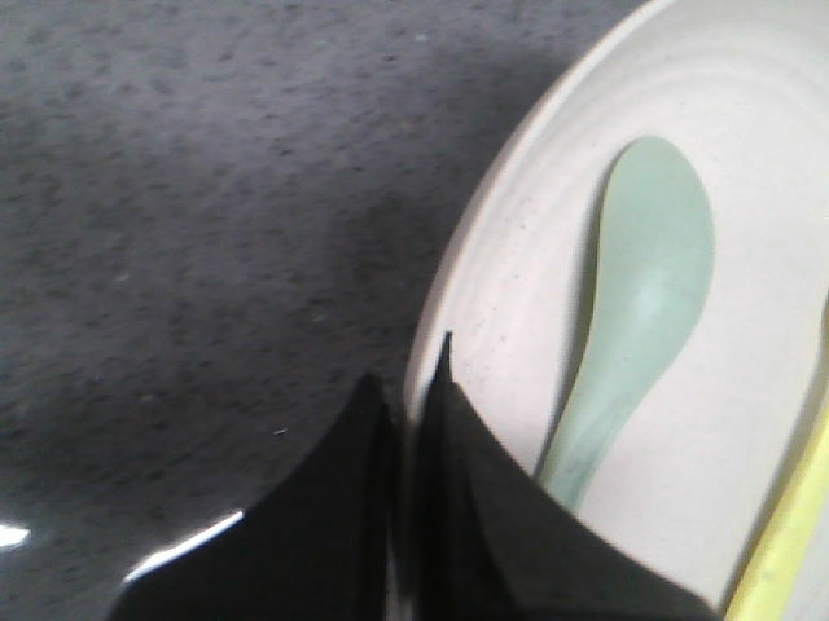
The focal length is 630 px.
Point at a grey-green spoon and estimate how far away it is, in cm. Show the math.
Position in the image: (654, 220)
Edges: (609, 446), (677, 150)
Size in pixels = sqrt((677 - 609)^2 + (446 - 150)^2) = 304 px
Real size ≈ 8.1 cm
Distance = focal length * real size / size in pixels = 630 * 8.1 / 304 = 16.8 cm
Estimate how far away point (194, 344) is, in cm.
19.1
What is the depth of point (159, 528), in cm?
18.0
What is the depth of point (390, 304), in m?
0.219
